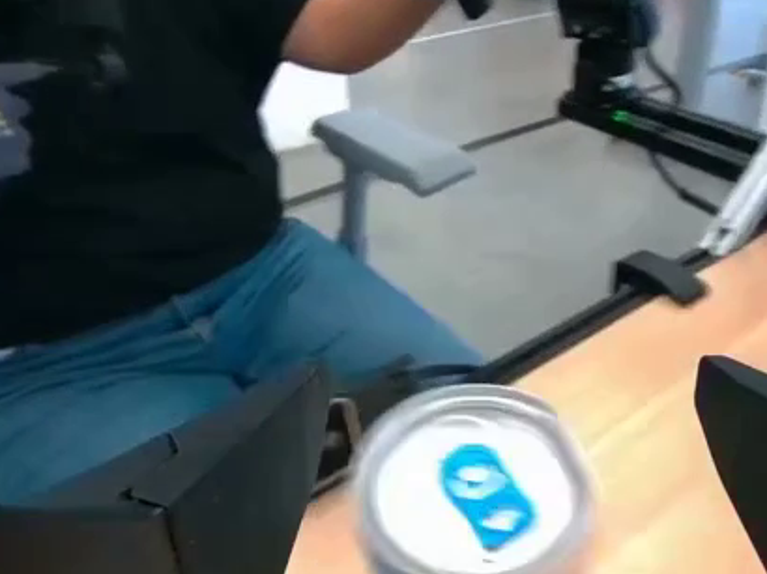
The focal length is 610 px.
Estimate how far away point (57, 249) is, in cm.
53.0
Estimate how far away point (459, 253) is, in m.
1.865
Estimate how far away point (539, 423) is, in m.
0.141
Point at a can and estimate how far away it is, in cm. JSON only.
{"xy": [470, 487], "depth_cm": 13.0}
